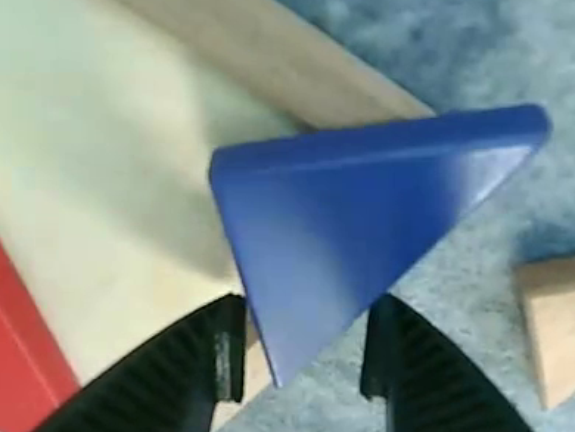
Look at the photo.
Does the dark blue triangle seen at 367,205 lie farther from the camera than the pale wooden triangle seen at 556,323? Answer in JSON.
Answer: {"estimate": false}
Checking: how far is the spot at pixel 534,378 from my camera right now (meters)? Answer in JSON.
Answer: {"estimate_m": 0.142}
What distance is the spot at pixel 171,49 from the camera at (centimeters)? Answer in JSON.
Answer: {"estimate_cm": 9.8}
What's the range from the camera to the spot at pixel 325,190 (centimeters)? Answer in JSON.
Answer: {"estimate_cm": 9.4}
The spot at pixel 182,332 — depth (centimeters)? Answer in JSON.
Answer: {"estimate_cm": 11.0}
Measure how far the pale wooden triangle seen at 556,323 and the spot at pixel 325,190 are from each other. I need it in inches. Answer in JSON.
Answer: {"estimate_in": 2.1}
